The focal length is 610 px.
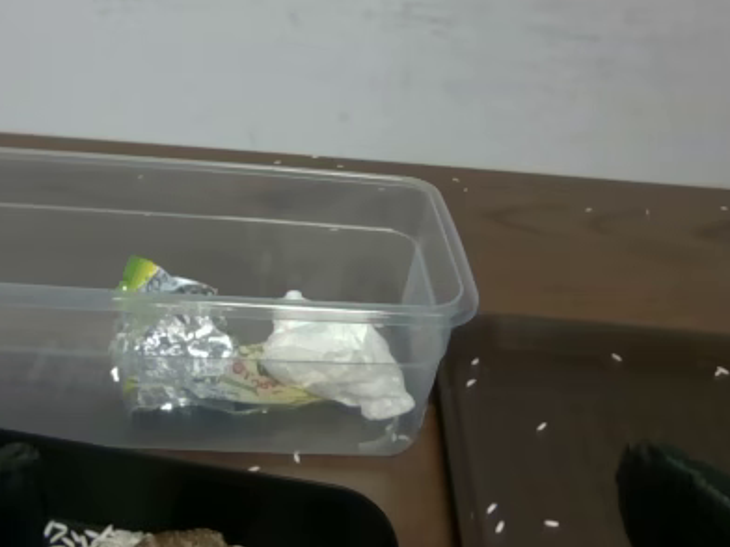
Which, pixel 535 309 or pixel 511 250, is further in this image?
pixel 511 250

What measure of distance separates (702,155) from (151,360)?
0.599 meters

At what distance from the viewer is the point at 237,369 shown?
0.258 meters

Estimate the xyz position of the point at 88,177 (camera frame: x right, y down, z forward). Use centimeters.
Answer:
(-15.6, -5.4, 33.3)

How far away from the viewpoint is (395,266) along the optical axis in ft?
1.193

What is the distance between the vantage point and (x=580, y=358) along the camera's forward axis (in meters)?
0.385

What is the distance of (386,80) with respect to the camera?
572 mm

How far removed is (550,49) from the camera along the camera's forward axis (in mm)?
563

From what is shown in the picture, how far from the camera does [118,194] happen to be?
33.9cm

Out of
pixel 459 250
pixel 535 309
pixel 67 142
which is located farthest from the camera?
pixel 67 142

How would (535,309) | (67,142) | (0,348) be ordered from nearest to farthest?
(0,348), (535,309), (67,142)

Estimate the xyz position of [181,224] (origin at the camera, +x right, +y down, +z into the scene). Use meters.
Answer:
(-0.108, -0.029, 0.350)

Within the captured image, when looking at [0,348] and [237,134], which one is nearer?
[0,348]

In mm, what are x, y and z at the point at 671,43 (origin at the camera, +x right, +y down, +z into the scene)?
(283, -213, 564)

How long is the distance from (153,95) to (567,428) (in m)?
0.466

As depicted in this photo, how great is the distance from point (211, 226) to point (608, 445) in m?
0.250

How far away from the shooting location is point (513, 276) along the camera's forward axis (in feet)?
1.511

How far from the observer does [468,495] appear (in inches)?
11.32

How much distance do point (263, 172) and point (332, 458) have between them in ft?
0.521

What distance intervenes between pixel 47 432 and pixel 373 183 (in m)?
0.208

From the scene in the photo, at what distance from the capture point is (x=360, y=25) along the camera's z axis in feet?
1.779

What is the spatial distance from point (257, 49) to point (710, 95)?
1.436 ft

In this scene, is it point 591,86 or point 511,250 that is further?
point 591,86
